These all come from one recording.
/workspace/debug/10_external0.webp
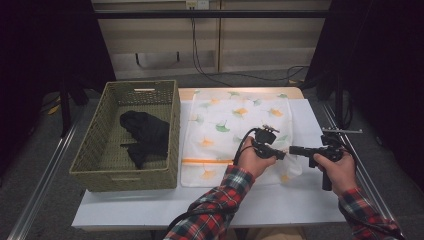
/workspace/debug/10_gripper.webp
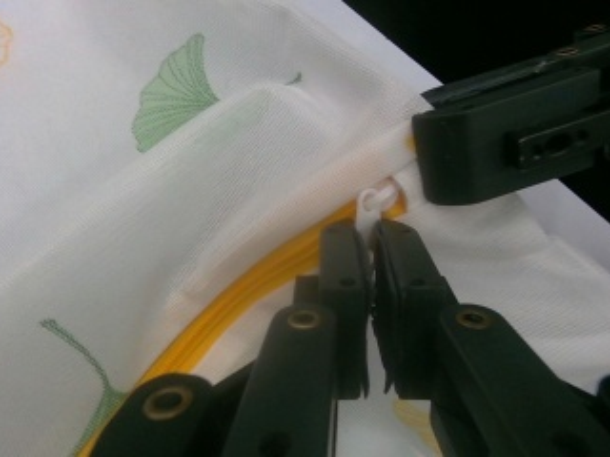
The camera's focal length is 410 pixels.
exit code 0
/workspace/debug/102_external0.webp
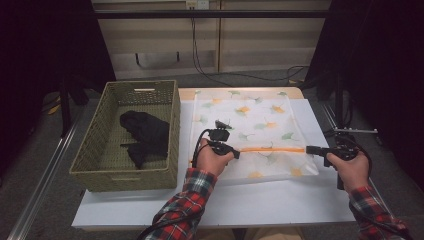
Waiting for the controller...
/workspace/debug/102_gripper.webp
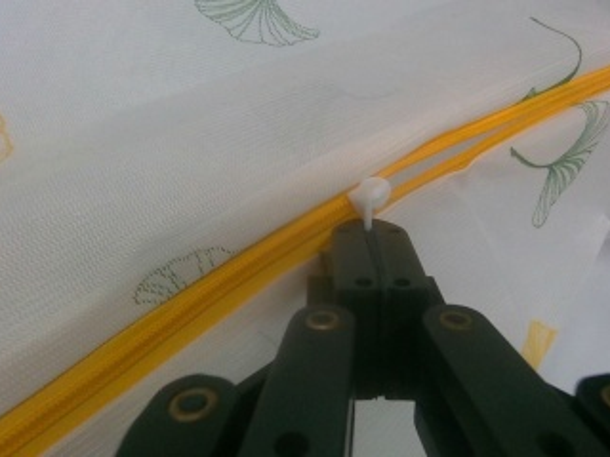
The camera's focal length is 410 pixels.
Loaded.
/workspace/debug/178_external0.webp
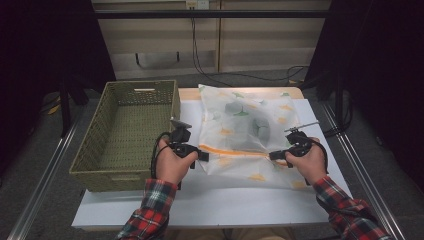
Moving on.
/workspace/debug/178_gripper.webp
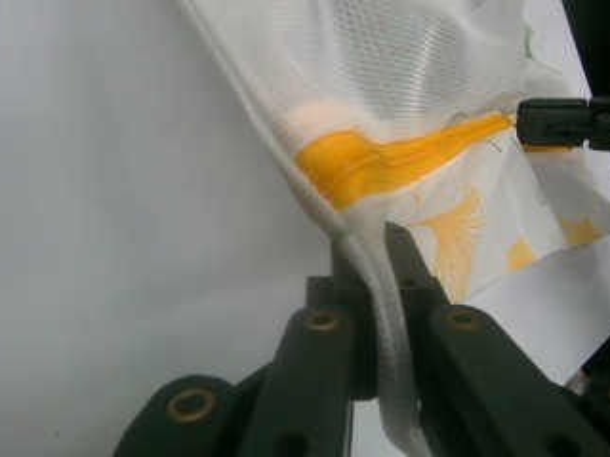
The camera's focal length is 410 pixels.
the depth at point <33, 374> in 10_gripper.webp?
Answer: about 0.12 m
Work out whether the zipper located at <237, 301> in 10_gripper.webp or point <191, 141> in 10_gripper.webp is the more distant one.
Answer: point <191, 141> in 10_gripper.webp
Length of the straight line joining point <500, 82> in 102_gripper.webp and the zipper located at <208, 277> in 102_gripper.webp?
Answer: about 0.14 m
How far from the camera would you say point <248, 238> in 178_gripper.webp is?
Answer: about 0.18 m
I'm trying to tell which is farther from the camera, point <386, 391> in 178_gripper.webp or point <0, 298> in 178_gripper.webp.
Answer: point <0, 298> in 178_gripper.webp
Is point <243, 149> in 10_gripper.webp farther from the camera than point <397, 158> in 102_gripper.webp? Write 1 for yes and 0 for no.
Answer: 1
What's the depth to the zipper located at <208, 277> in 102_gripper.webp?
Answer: about 0.10 m
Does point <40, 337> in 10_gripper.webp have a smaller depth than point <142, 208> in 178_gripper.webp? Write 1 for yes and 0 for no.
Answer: 1
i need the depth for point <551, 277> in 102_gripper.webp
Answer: about 0.18 m
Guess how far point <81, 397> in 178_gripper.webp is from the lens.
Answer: about 0.14 m
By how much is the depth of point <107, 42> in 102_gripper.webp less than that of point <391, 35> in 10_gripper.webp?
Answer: 0.13 m
